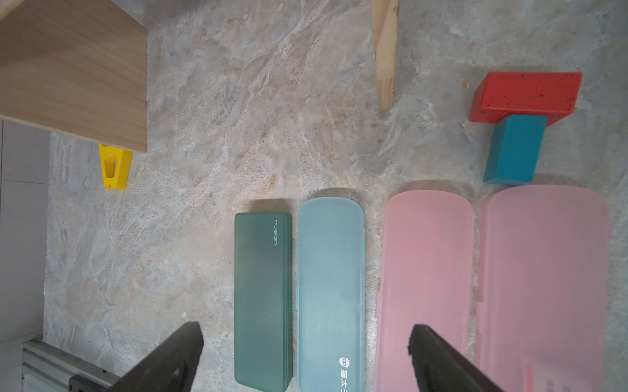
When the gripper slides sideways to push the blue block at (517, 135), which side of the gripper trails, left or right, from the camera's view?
Left
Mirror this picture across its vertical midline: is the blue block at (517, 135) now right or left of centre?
Left
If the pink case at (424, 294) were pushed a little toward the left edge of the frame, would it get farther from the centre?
No
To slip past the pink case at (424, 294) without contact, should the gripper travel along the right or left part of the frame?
Left
